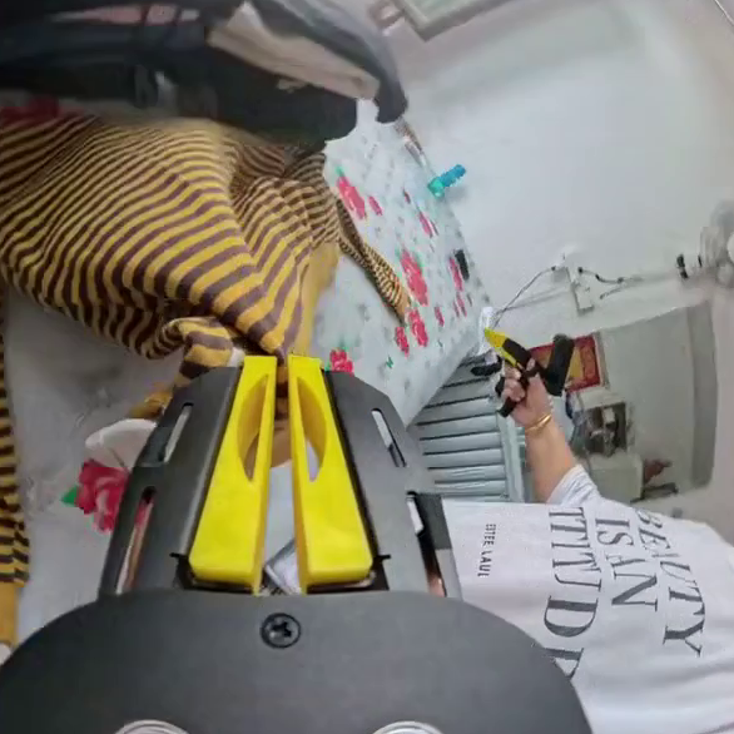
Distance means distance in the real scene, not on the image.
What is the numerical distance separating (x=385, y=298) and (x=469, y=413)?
4.101ft

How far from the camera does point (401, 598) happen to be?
0.178ft

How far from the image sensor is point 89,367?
0.231 meters

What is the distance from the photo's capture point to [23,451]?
0.171 metres

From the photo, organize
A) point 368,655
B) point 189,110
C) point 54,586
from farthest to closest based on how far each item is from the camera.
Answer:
1. point 189,110
2. point 54,586
3. point 368,655

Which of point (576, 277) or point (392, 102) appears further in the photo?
point (576, 277)

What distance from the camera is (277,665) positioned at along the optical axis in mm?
41

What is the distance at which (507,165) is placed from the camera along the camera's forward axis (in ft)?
4.933

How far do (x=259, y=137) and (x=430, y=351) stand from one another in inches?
27.21

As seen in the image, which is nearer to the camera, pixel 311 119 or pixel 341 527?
pixel 341 527

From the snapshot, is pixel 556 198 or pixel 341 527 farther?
pixel 556 198

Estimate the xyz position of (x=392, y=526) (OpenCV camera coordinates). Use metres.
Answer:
(0.007, 0.034, 0.072)

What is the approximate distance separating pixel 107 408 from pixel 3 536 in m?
0.137

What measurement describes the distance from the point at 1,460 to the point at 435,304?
43.50 inches

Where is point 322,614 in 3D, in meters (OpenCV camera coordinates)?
(-0.005, 0.040, 0.049)

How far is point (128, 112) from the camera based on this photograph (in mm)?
295

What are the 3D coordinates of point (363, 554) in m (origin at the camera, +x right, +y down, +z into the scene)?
(0.001, 0.037, 0.066)

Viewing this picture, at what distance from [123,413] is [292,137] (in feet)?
1.477

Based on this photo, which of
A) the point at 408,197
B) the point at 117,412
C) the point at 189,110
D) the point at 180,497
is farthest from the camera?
the point at 408,197

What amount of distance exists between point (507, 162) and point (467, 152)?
8.05 inches

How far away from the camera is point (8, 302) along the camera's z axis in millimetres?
174

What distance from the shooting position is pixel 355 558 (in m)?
0.065

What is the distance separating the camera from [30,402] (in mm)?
183
